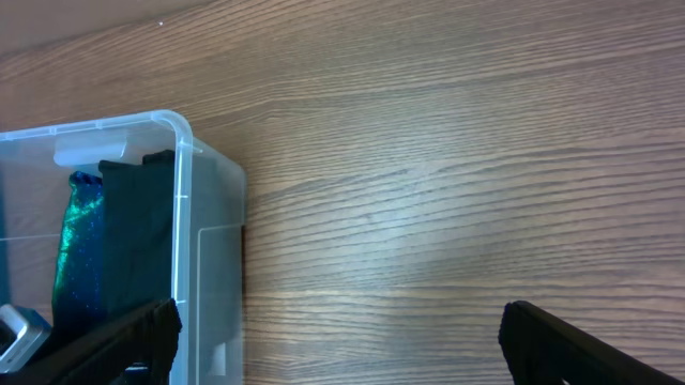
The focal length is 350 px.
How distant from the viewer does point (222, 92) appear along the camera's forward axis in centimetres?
43.6

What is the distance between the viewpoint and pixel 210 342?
315 mm

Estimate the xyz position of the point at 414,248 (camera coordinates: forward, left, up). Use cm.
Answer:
(35.9, -7.8, -6.0)

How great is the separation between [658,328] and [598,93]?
22.2 cm

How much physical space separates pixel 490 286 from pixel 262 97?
32.8cm

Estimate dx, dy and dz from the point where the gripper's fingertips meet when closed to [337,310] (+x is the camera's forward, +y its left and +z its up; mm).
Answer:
(274, 2, -93)

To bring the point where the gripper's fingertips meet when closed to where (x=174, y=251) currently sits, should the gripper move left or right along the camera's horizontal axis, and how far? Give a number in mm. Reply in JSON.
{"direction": "left", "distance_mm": 128}

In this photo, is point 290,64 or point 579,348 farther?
point 290,64

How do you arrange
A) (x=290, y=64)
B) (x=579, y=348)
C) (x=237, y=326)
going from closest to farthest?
(x=579, y=348) → (x=237, y=326) → (x=290, y=64)

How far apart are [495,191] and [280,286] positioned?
248mm

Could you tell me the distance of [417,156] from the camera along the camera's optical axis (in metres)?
0.370

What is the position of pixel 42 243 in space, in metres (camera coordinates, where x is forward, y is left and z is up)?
(0.470, 0.406, -0.072)

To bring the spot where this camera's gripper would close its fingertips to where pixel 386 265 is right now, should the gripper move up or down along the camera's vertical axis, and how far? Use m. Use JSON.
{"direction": "down", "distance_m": 0.043}

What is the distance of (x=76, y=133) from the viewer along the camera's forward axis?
12.20 inches

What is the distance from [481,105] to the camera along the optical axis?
36.2 cm

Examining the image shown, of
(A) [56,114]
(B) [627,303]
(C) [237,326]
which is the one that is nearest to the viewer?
(B) [627,303]

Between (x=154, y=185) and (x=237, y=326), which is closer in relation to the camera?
(x=154, y=185)

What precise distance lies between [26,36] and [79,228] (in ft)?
1.146

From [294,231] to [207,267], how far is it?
106 mm

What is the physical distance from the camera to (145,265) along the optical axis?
0.338 metres

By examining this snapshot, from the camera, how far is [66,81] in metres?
0.497

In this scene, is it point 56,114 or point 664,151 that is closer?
point 664,151

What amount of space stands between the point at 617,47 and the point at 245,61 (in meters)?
0.404

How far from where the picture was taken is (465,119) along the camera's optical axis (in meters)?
0.364

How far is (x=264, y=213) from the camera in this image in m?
0.402

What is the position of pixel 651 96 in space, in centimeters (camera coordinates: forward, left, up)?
(32.8, -29.7, 9.0)

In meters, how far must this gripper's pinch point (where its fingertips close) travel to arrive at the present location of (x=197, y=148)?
0.246
